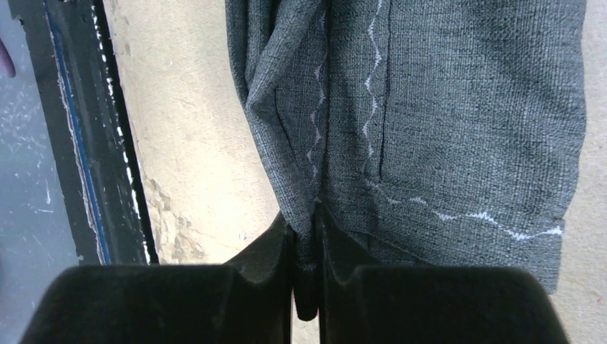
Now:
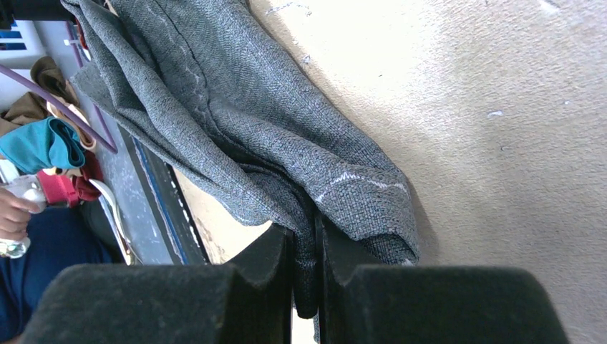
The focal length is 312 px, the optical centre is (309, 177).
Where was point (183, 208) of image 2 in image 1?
[128, 164]
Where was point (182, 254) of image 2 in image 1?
[100, 228]
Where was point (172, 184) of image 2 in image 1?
[118, 131]
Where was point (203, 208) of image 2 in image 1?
[171, 166]
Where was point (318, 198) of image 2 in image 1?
moved
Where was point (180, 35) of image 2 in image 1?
out of view
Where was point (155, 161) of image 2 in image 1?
[94, 97]
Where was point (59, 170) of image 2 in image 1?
out of view
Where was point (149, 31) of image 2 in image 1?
out of view
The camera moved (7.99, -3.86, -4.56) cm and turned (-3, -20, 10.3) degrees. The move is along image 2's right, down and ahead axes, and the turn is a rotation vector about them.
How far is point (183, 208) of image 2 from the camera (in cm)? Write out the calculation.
Same point in image 1: (128, 164)
Lens distortion: small
With the camera's turn undone = (128, 164) rotated by (3, 20, -10.3) degrees = (252, 170)
Shift in x = 252 - 183 = 69 px
Pixels from centre = 252 - 309 = -57 px
Depth = (focal length · move right - pixels from centre · move ahead) / shift = (312 · 7.99 - (-57) · (-4.56)) / 69 = (2492.88 - 259.92) / 69 = 2232.96 / 69 = 32.4 cm
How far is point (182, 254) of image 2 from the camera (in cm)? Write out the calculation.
Same point in image 1: (100, 228)
Lens distortion: small
With the camera's turn undone = (100, 228) rotated by (3, 20, -10.3) degrees = (242, 228)
Shift in x = 242 - 182 = 60 px
Pixels from centre = 242 - 309 = -67 px
Depth = (focal length · move right - pixels from centre · move ahead) / shift = (312 · 7.99 - (-67) · (-4.56)) / 60 = (2492.88 - 305.52) / 60 = 2187.36 / 60 = 36.5 cm
